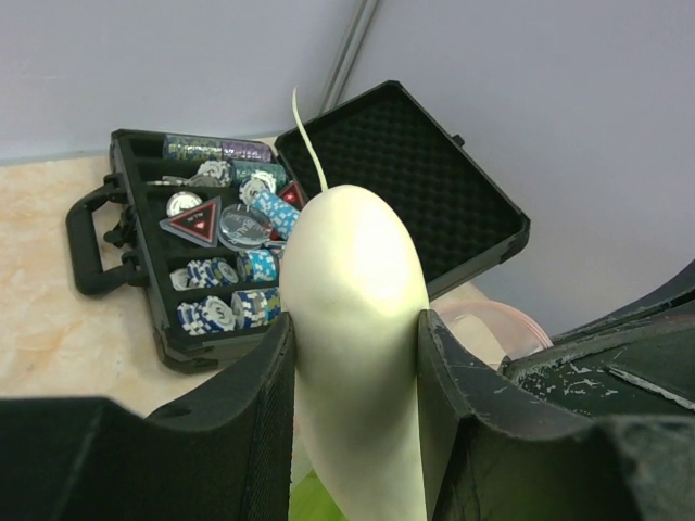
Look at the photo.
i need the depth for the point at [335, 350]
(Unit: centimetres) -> 13.2
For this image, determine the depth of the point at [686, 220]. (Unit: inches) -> 22.5
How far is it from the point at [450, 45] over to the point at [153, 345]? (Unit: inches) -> 23.4
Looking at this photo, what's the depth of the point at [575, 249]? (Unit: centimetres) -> 67.4
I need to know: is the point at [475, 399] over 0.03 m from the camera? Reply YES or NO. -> YES
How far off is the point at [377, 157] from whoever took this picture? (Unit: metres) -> 0.638
